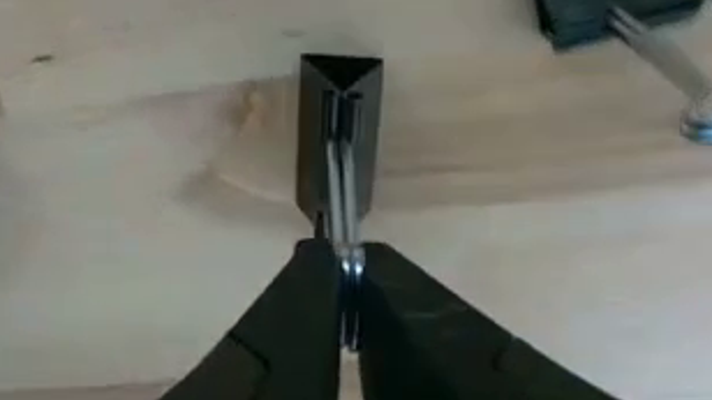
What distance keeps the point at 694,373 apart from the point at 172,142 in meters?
0.129

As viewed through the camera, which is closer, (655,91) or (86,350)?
(655,91)

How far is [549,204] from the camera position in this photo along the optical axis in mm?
157

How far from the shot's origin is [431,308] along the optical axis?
0.084 m

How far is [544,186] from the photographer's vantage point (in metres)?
0.154

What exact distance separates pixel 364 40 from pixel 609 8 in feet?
0.140

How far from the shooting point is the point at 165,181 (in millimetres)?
156

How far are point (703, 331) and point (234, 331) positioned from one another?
0.133 meters

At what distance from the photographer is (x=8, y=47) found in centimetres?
13.9

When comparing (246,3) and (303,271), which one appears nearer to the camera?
(303,271)

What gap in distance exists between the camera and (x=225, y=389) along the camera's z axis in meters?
0.064

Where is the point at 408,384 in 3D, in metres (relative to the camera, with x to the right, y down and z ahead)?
(0.005, 0.019, 0.078)

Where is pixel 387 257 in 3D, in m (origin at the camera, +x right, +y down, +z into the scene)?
(0.004, 0.007, 0.100)

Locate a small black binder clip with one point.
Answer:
[340, 137]

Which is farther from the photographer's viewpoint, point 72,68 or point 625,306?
point 625,306

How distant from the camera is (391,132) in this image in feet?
0.486

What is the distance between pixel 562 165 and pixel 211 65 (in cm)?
7.1

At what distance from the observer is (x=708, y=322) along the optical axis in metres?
0.173
